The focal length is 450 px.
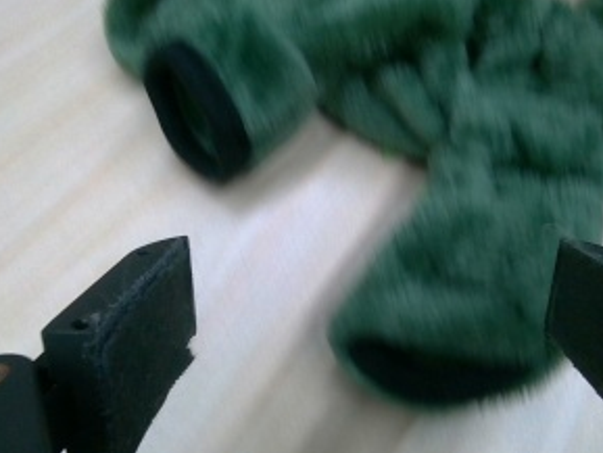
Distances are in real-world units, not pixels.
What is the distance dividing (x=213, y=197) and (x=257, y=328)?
52mm

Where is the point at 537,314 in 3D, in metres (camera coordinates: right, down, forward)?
(0.062, 0.023, 0.114)

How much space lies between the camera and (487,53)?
0.167 metres

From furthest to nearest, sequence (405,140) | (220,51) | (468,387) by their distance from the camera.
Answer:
(405,140) → (220,51) → (468,387)

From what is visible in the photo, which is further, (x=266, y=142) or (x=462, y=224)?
(x=266, y=142)

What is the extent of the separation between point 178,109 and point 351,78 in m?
0.064

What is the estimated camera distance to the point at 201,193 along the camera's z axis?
0.555 ft

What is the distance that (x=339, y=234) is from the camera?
160 millimetres

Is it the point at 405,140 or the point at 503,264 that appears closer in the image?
the point at 503,264

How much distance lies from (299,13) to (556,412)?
0.153m

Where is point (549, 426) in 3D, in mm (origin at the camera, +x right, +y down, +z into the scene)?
(75, 61, 131)

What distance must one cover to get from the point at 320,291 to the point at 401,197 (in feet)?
0.155

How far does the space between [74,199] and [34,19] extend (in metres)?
0.101

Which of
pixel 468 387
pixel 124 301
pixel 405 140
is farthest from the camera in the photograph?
pixel 405 140

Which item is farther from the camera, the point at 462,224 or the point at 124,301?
the point at 462,224

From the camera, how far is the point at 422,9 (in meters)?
0.154

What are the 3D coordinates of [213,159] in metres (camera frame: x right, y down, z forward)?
(-0.031, -0.024, 0.163)

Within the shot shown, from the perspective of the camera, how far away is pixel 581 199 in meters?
0.140

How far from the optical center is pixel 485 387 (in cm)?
12.0

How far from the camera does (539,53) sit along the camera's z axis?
0.164m

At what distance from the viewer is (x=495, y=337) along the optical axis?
4.64 inches

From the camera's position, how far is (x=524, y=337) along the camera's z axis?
4.51 inches

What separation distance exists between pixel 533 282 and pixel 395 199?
0.201 ft
